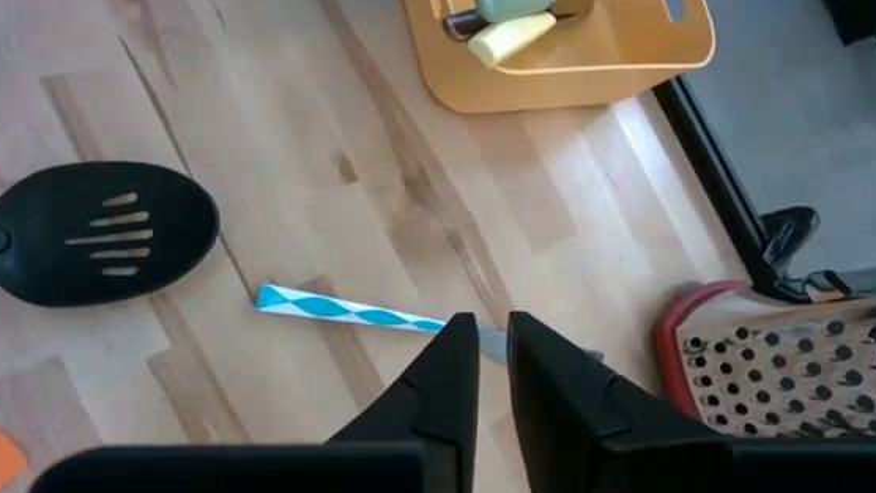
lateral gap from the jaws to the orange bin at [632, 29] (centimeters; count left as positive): -13.1
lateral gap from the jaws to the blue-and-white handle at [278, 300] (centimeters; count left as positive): 10.4
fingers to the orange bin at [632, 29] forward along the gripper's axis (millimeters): 345
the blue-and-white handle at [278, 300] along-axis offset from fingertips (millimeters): 151
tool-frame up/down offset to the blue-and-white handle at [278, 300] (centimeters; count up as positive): -6.5
